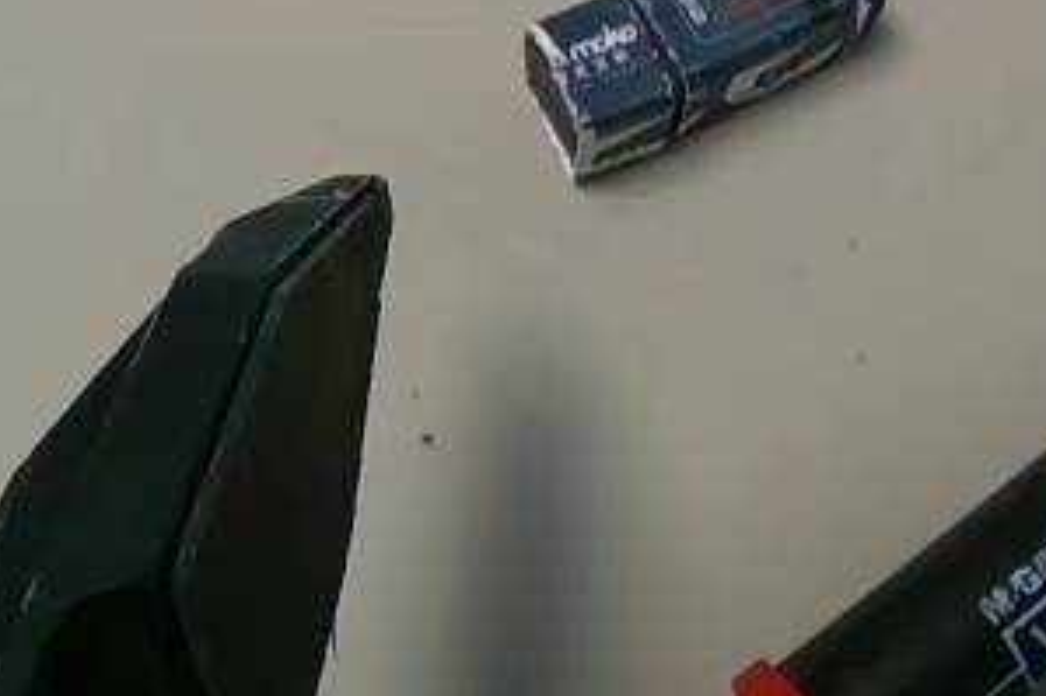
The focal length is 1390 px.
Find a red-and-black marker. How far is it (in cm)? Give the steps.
Pixel: (977, 620)
Opposite edges: (935, 541), (1042, 684)
Apparent span = sqrt((1042 - 935)^2 + (684 - 541)^2) = 179 px
Real span ≈ 1.7 cm
Depth = focal length * real span / apparent span = 1390 * 1.7 / 179 = 13.2 cm
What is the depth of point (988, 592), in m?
0.14
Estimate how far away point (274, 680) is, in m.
0.09
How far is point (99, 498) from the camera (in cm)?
7.9
